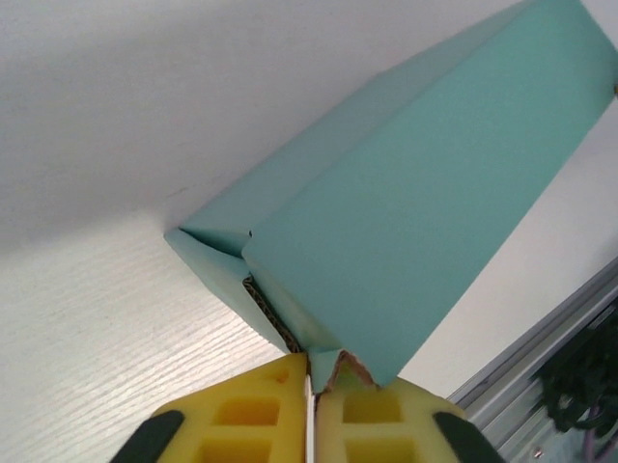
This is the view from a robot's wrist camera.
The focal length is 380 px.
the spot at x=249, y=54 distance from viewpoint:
7.0 inches
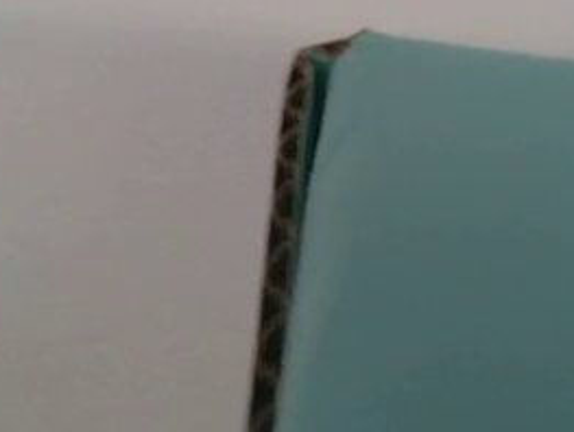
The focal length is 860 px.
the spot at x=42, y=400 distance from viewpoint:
4.9 inches
